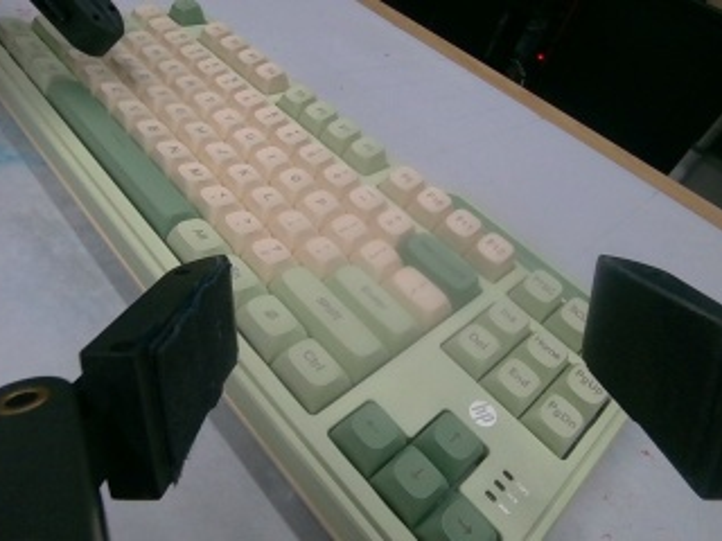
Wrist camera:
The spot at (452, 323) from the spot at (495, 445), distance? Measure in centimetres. 5.0
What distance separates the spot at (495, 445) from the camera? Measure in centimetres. 16.3
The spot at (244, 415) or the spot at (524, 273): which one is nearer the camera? spot at (244, 415)
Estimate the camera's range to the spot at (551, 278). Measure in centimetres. 21.0
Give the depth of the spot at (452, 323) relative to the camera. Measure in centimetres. 19.6
